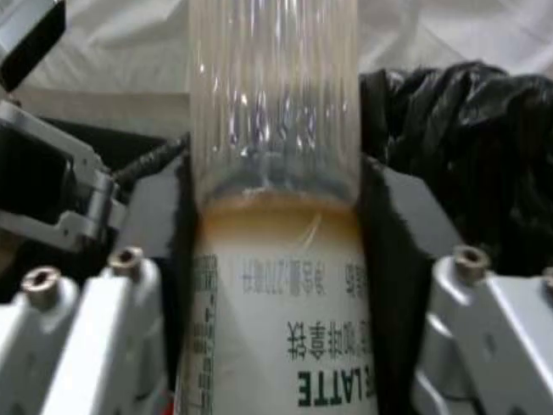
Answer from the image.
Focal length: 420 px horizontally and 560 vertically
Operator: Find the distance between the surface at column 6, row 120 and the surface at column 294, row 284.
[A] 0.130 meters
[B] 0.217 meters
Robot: [A] 0.130 meters
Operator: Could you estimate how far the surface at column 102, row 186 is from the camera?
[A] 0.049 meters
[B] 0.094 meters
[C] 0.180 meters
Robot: [C] 0.180 meters
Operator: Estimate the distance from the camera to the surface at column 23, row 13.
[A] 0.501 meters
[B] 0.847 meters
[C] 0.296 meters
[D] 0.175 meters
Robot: [D] 0.175 meters
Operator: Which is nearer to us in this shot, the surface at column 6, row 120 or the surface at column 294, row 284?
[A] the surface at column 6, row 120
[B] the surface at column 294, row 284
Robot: [B] the surface at column 294, row 284
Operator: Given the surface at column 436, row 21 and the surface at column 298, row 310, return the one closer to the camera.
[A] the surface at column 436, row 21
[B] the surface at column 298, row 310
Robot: [B] the surface at column 298, row 310
